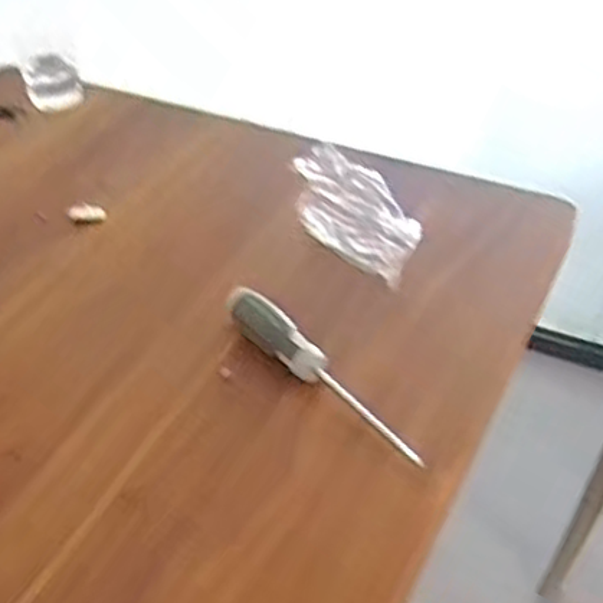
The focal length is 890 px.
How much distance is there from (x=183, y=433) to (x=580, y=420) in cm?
87.3

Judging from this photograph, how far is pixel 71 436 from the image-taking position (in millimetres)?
568

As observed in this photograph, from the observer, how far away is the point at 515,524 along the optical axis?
1.347 meters

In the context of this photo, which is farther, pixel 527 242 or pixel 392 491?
pixel 527 242

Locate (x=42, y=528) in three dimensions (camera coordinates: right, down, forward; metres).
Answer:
(-0.150, 0.132, 0.515)

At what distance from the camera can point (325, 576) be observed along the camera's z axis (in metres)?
0.466

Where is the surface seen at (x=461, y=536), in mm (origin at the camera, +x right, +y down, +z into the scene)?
(230, 339, 1255)

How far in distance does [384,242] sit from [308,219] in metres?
0.067

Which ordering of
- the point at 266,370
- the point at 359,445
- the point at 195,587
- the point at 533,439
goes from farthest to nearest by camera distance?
the point at 533,439 → the point at 266,370 → the point at 359,445 → the point at 195,587

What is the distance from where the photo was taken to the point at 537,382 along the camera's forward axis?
4.181ft

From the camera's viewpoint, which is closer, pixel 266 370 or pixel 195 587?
pixel 195 587

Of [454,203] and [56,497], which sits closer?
[56,497]

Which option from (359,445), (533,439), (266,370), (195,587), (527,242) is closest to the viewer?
(195,587)

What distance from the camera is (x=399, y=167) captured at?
2.518 ft

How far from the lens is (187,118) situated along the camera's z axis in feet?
2.817

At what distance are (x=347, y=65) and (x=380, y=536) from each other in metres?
1.380

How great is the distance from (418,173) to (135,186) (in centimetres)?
24.2

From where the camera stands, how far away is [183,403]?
581 millimetres

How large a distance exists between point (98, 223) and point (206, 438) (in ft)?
0.864

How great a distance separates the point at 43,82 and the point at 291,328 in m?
0.439

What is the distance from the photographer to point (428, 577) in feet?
3.989

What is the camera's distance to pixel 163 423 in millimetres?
568

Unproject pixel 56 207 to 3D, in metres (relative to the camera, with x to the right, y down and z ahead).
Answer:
(-0.201, -0.076, 0.750)
